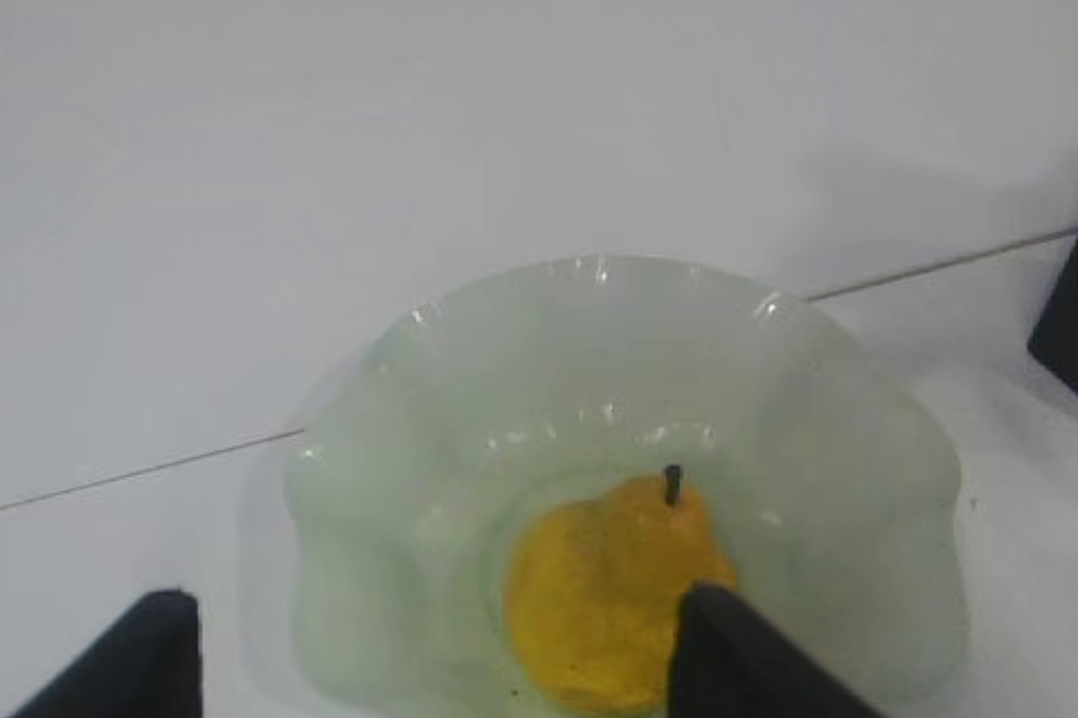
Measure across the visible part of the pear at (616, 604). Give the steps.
Real span ≈ 7.2 cm
Edges: (514, 649), (727, 557)
Apparent span = √((727 - 514)² + (649 - 557)²) = 232 px
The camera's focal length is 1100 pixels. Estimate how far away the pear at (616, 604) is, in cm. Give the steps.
Depth = focal length · real span / apparent span = 1100 · 7.2 / 232 = 34.1 cm
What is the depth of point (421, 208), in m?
0.537
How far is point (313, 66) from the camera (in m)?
0.618
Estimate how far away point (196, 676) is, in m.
0.118
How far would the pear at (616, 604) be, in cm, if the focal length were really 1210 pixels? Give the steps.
Depth = focal length · real span / apparent span = 1210 · 7.2 / 232 = 37.6 cm
